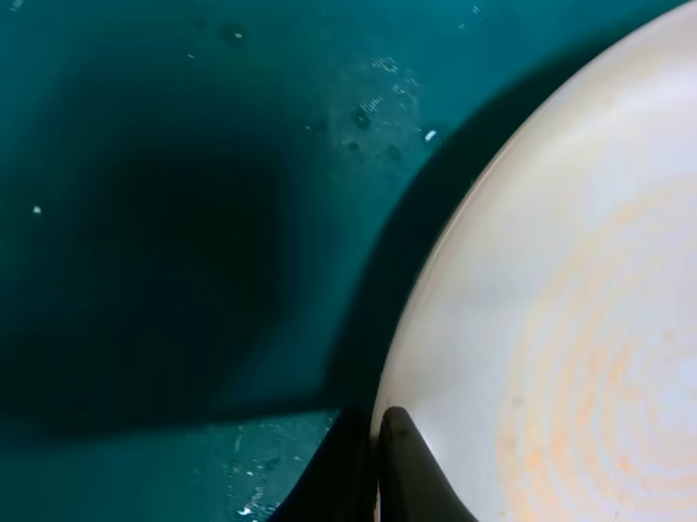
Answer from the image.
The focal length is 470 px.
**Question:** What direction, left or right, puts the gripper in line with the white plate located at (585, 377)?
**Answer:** Going by the photo, right.

